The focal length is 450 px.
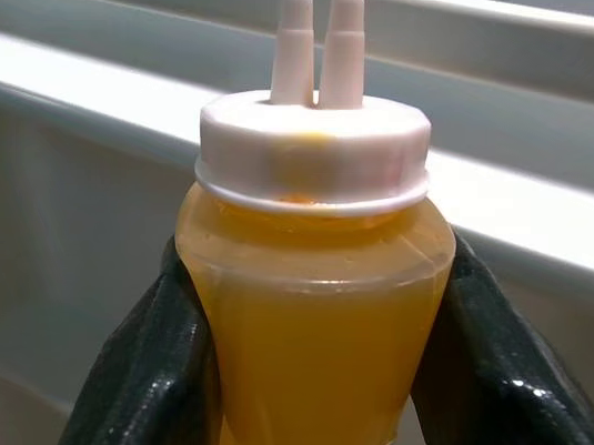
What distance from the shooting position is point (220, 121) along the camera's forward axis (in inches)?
2.43

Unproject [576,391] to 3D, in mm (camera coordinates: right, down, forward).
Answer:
(36, 22, 58)

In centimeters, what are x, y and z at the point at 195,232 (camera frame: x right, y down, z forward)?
(-1.5, 0.2, 6.7)

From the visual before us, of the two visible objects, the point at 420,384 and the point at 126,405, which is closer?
the point at 126,405

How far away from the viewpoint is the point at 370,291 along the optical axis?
0.193ft

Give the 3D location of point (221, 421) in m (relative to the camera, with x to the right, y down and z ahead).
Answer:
(-0.012, 0.031, 0.070)

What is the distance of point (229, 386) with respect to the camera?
0.067 metres

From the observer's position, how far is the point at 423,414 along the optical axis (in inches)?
3.06

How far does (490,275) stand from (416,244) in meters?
0.012

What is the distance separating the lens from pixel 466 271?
0.067m

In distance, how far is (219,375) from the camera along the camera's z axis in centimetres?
6.7

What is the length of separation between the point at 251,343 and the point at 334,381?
0.013 metres

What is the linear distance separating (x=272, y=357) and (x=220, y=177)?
0.026m

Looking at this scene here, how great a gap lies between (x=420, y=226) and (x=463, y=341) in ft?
0.058

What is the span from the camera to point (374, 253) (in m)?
0.062

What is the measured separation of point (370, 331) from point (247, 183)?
0.086ft

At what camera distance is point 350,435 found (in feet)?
0.235

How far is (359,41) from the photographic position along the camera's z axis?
0.211 ft

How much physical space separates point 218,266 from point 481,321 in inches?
1.44
